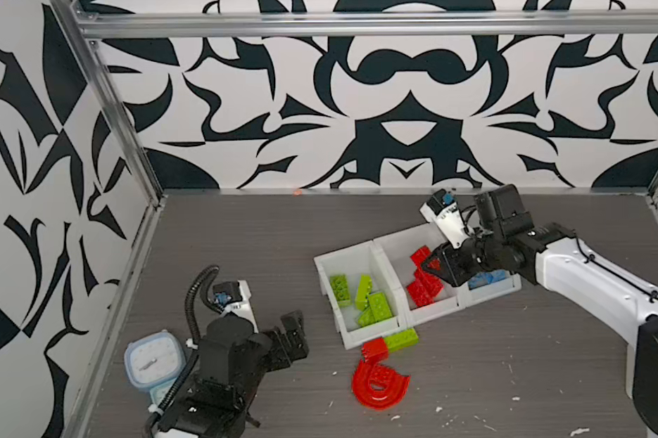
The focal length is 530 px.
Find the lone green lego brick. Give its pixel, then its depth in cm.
(339, 282), 104.4 cm
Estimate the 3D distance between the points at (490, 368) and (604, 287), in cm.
41.1
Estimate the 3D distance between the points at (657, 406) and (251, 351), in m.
0.456
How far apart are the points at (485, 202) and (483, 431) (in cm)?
39.3
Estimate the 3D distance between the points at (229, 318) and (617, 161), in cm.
97.1
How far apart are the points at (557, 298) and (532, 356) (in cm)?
34.1
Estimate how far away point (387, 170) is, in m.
1.242
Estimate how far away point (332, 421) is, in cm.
90.6
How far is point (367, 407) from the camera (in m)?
0.907
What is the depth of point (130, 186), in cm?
122.7
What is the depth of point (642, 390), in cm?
55.2
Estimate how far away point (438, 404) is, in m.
0.919
